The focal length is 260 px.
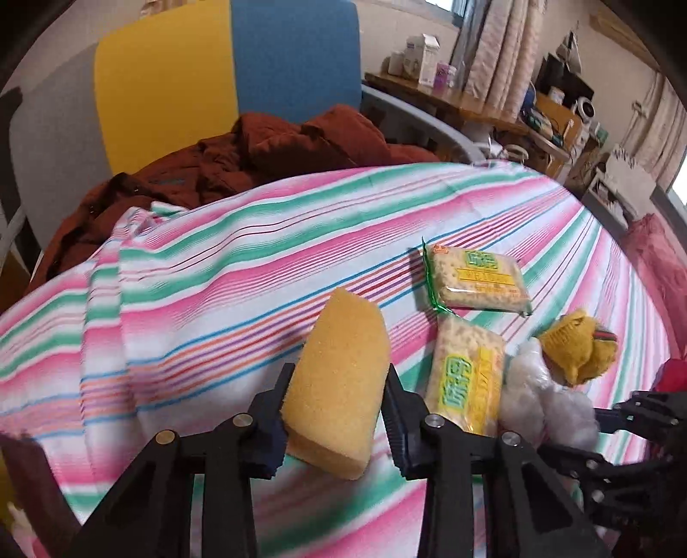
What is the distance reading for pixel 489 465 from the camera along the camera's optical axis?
6.1cm

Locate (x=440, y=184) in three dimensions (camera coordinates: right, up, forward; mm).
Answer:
(123, 137, 277)

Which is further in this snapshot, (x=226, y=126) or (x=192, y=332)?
(x=226, y=126)

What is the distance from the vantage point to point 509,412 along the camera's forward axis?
124 millimetres

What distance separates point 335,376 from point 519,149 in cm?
102.9

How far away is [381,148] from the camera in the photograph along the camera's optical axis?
28.1cm

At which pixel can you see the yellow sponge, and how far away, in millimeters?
[339,382], 92 millimeters

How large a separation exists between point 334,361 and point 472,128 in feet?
3.344

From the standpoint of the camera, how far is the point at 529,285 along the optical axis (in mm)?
214

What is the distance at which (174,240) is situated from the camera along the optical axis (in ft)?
0.645

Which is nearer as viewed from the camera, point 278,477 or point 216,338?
point 278,477

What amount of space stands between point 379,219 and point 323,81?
2.089 ft

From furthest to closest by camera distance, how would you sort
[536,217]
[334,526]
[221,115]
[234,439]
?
1. [221,115]
2. [536,217]
3. [334,526]
4. [234,439]

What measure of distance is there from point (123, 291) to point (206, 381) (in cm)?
9.9

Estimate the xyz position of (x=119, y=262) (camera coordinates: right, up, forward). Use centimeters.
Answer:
(-17.7, 3.0, 15.9)

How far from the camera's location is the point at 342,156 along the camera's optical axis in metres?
0.281

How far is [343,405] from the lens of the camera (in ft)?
0.286

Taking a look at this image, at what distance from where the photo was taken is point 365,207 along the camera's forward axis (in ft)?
0.787
